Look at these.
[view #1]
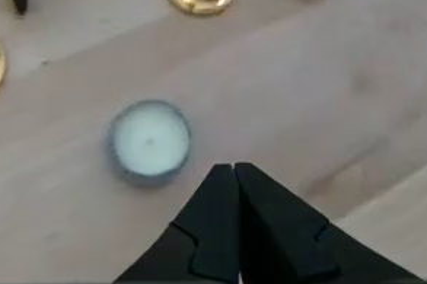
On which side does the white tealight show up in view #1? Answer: left
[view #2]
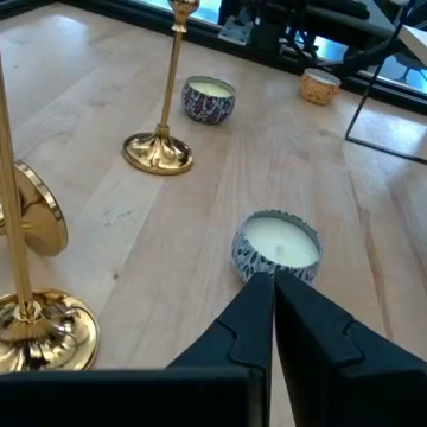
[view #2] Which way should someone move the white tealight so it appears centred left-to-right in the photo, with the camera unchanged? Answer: left
